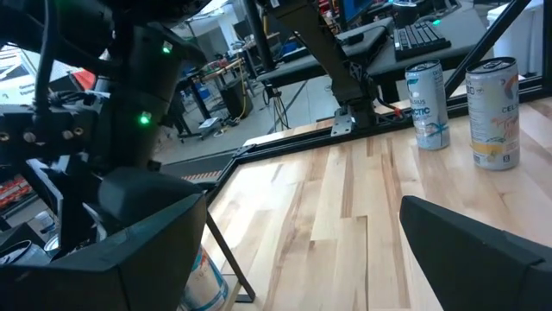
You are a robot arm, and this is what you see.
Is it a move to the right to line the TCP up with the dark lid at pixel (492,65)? Yes
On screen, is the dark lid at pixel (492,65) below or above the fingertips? Above
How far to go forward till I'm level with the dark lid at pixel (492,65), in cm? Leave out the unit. 30.7
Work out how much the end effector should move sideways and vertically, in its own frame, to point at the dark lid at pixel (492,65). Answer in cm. 28.4 to the right / 4.5 up
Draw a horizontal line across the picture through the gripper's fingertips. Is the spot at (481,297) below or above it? Below
